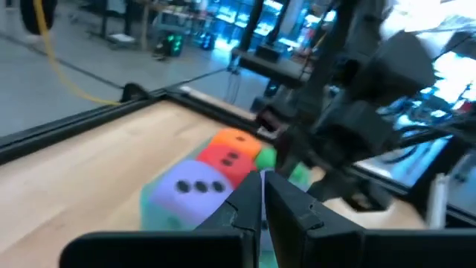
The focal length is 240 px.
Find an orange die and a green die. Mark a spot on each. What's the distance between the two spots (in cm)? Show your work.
Orange die: pixel (233, 138), depth: about 42.2 cm
Green die: pixel (265, 160), depth: about 39.7 cm
Difference in the image plane: about 6.3 cm
Depth difference = 42.2 - 39.7 = 2.5 cm
Total distance = sqrt(difference in the image plane^2 + depth difference^2) = sqrt(6.3^2 + 2.5^2) = 6.8 cm
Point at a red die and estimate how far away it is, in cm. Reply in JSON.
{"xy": [225, 158], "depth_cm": 34.9}
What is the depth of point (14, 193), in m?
0.28
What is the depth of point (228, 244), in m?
0.04
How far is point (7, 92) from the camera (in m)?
1.89
